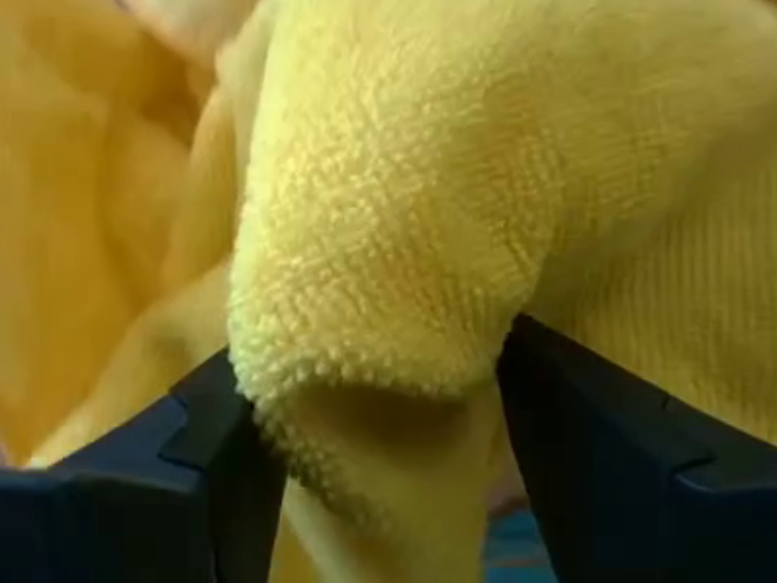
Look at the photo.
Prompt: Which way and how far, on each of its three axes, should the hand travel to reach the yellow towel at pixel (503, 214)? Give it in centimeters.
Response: 1.1 centimeters to the right; 2.9 centimeters up; 1.5 centimeters back

